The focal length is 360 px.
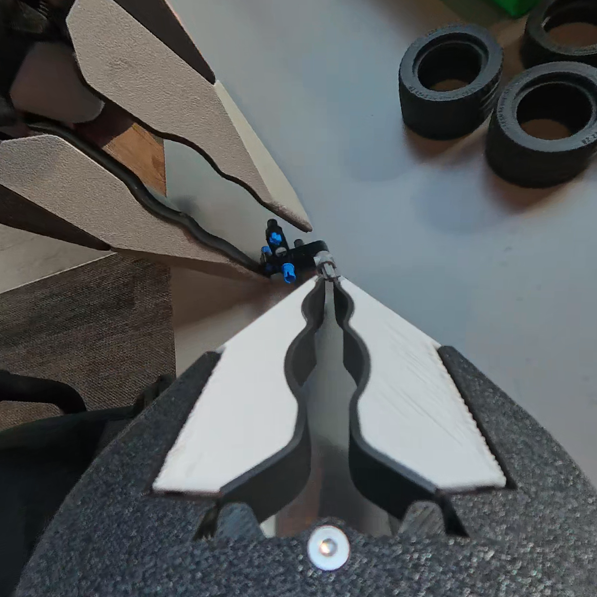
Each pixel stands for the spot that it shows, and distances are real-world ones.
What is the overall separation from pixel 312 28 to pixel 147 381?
3.160 ft

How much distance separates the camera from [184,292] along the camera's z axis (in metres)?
0.19

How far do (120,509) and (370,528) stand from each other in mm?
100

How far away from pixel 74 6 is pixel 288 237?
0.10 m

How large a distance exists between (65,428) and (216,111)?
335mm

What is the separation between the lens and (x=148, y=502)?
2.44 inches

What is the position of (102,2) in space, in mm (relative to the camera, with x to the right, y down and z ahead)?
(-57, -87, 118)

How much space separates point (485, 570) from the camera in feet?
0.15

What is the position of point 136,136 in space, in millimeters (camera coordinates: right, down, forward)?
(-352, -358, 863)

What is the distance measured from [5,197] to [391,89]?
0.564ft

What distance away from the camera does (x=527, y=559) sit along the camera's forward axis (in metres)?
0.05

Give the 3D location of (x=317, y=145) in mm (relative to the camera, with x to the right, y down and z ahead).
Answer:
(11, -79, 191)

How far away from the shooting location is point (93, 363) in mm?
1084

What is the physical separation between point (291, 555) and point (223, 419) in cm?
3.3

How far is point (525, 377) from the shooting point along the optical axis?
12.6 cm

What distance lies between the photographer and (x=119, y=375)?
3.416ft

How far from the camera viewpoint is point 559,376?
122 mm

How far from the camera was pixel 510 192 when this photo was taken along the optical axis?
149 millimetres
